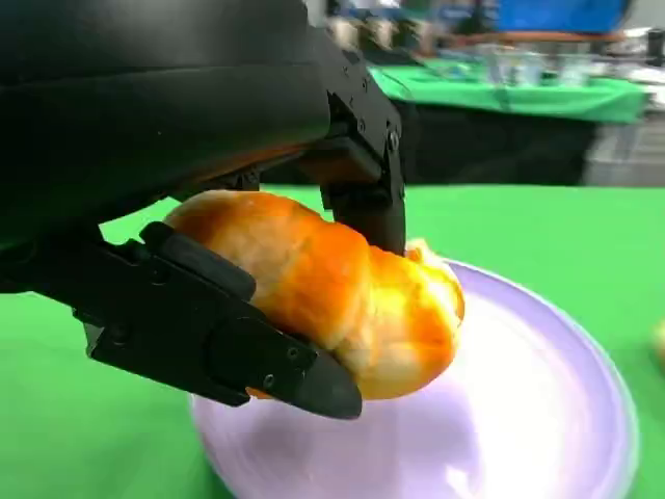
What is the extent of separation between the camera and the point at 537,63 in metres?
0.816

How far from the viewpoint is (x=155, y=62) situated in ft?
0.202

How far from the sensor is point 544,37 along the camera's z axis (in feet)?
2.708

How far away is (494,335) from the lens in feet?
0.784

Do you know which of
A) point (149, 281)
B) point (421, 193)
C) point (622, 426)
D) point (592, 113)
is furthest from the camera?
point (592, 113)

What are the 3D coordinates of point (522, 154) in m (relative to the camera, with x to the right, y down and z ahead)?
(0.373, -0.197, 0.825)

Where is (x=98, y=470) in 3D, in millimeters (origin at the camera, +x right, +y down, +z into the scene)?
(-100, 92, 169)

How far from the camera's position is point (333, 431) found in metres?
0.183

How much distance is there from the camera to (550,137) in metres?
0.809

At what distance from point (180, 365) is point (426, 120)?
81.1 cm

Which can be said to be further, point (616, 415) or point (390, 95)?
point (390, 95)

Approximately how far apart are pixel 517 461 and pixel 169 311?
0.157m

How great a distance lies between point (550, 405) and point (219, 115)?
197 millimetres

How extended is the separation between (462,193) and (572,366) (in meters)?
0.319

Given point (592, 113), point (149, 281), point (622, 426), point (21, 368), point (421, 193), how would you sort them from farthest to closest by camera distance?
point (592, 113)
point (421, 193)
point (21, 368)
point (622, 426)
point (149, 281)

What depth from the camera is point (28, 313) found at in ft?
0.898

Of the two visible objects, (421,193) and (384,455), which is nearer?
(384,455)

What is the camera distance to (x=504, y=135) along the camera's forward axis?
81.4 cm

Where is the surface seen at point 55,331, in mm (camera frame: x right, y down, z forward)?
(-178, 51, 255)

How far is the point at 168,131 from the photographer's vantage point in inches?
2.47

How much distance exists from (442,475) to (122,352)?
0.138 metres

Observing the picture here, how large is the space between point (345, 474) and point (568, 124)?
848 millimetres

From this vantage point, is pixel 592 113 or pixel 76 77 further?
pixel 592 113
